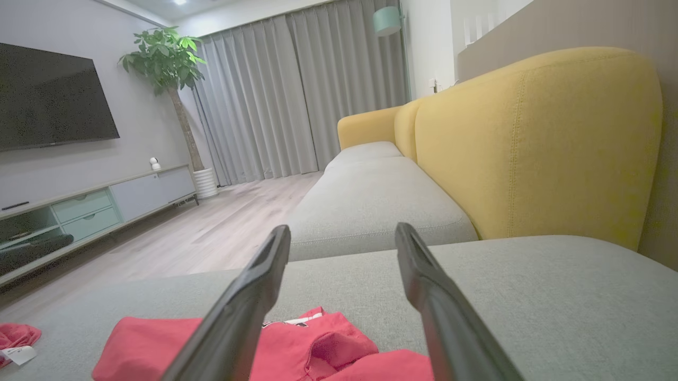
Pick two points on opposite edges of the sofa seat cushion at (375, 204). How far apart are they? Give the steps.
Real size ≈ 50.6 cm
Endpoints: (290, 214), (449, 197)
Size in pixels = √((449 - 290)² + (214 - 197)²) = 160 px
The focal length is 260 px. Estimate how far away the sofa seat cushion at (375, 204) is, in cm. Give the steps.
Distance from the camera = focal length × real size / size in pixels = 260 × 50.6 / 160 = 82.2 cm
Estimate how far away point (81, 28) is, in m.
2.239
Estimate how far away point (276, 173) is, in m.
4.075
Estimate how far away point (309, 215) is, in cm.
80.5
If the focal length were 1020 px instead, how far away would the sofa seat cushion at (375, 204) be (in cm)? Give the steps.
Distance from the camera = focal length × real size / size in pixels = 1020 × 50.6 / 160 = 322.6 cm
